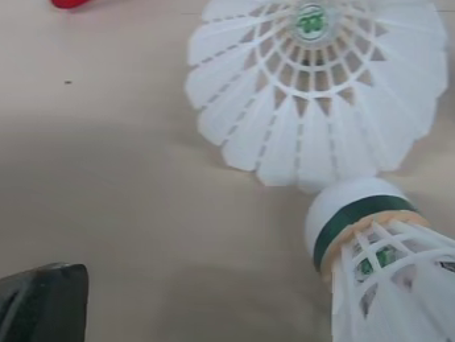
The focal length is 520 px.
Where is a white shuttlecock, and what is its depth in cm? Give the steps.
Position in the image: (317, 83)
Opposite edges: (190, 99), (445, 32)
Apparent span = sqrt((445 - 190)^2 + (99 - 32)^2) = 264 px
Physical span ≈ 7.2 cm
Distance from the camera = focal length * physical span / apparent span = 520 * 7.2 / 264 = 14.2 cm
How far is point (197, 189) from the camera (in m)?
0.146
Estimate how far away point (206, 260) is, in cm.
13.0
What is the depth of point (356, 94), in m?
0.146
